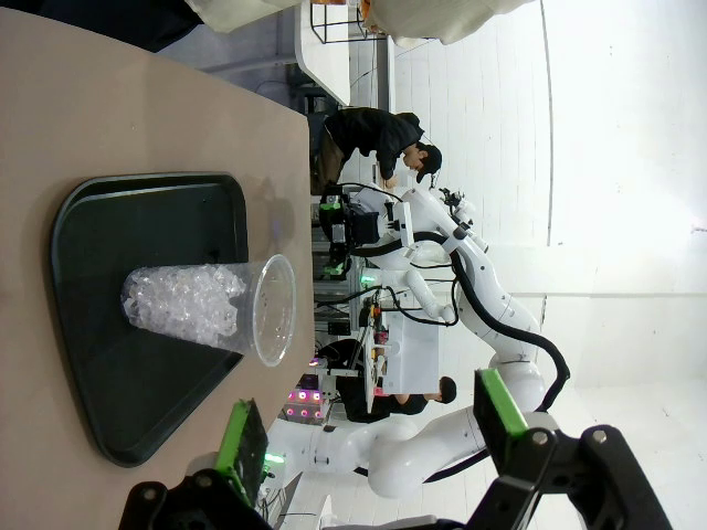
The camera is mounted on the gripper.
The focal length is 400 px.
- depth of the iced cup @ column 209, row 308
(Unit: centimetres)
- around 30.0 cm
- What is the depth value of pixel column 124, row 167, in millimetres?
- around 310 mm
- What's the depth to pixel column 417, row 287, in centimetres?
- around 260.6 cm
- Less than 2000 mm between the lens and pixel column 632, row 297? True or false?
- false
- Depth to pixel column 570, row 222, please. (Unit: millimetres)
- around 3826 mm
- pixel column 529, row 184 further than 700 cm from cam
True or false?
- false
